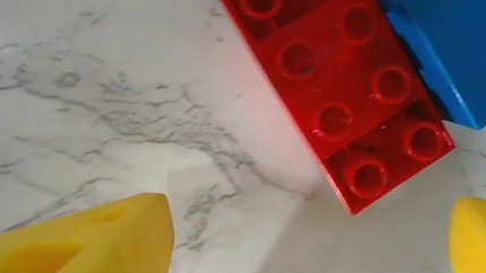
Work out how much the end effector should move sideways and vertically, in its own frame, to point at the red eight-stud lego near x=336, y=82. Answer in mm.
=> 6 millimeters to the right, then 22 millimeters up
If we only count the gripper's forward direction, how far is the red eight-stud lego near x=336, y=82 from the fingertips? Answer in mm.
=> ~21 millimeters
